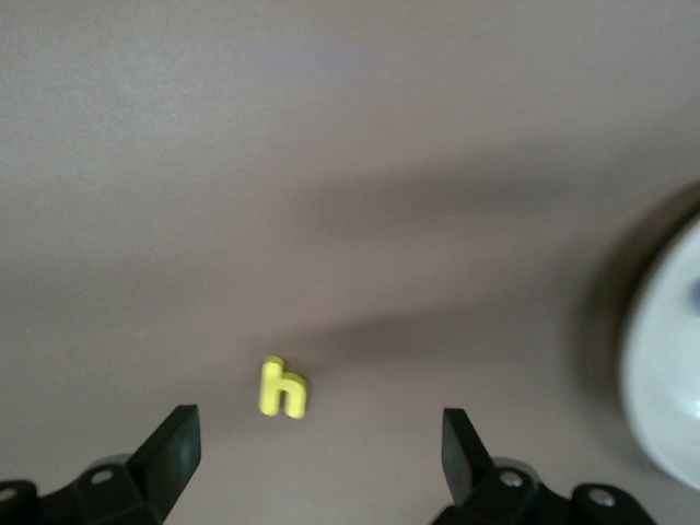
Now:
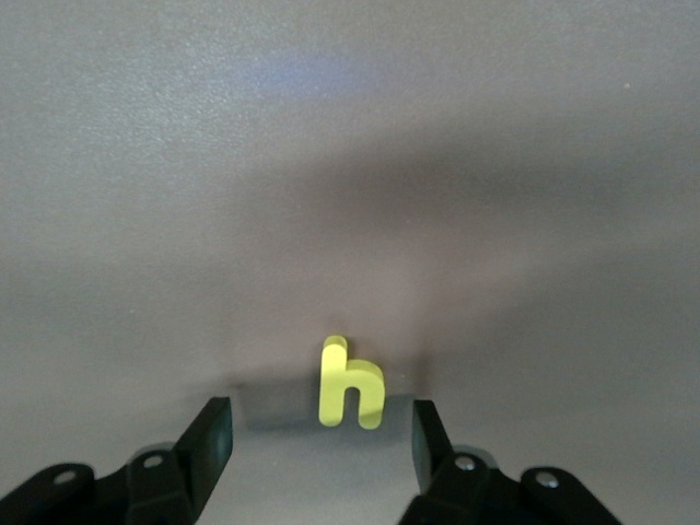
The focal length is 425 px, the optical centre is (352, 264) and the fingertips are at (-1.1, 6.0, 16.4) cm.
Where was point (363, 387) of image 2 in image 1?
[292, 391]
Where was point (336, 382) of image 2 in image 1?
[272, 386]
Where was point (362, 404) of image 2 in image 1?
[291, 402]
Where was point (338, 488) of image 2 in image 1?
[270, 464]
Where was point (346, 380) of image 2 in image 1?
[279, 385]
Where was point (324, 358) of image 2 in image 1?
[263, 369]
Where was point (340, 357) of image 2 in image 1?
[276, 370]
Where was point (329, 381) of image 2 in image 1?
[267, 385]
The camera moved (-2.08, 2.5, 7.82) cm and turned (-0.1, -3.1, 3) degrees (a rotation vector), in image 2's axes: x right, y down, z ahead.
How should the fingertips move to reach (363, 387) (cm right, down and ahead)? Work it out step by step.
Same point in image 1: (292, 391)
Lens distortion: small
Corrected for the turn = (292, 391) rotated by (0.1, 3.1, -3) degrees = (322, 392)
Parallax in x = 322 - 363 = -41 px
Pixels from centre = 322 - 352 = -30 px
Depth = (focal length * move right - pixels from centre * move ahead) / parallax = (425 * (-2.08) - (-30) * 7.82) / (-41) = (-884 - (-234.6)) / (-41) = -649.4 / (-41) = 15.8 cm
Right of the camera = (x - centre x) * depth / focal length = (363 - 352) * 15.8 / 425 = 0.4 cm
Down from the camera = (y - centre y) * depth / focal length = (387 - 264) * 15.8 / 425 = 4.6 cm
Offset = (right, down, depth) - fingertips = (0.4, 4.6, 15.8) - (-1.1, 6.0, 16.4) = (1.5, -1.4, -0.6) cm
Is that point where the fingertips would close? maybe
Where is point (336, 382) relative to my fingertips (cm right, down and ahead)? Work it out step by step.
Same point in image 1: (272, 386)
Lens distortion: small
Corrected for the turn = (272, 386) rotated by (0.1, 3.1, -3) degrees = (302, 388)
Parallax in x = 302 - 336 = -34 px
Pixels from centre = 302 - 352 = -50 px
Depth = (focal length * move right - pixels from centre * move ahead) / parallax = (425 * (-2.08) - (-50) * 7.82) / (-34) = (-884 - (-391)) / (-34) = -493 / (-34) = 14.5 cm
Right of the camera = (x - centre x) * depth / focal length = (336 - 352) * 14.5 / 425 = -0.5 cm
Down from the camera = (y - centre y) * depth / focal length = (382 - 264) * 14.5 / 425 = 4.0 cm
Offset = (right, down, depth) - fingertips = (-0.5, 4.0, 14.5) - (-1.1, 6.0, 16.4) = (0.6, -2.0, -1.9) cm
Is that point where the fingertips would close? no
